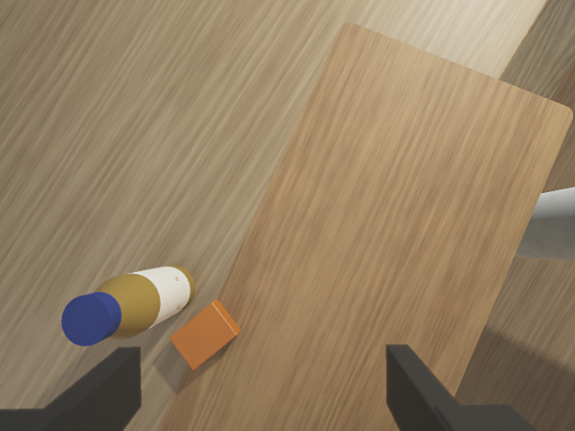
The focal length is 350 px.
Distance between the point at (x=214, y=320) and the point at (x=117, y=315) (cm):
11.3
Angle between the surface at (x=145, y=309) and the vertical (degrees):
20
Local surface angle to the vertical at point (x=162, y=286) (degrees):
0
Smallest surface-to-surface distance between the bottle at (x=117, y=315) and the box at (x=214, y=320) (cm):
1.3
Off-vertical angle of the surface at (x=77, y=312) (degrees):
90
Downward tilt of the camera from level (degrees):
85
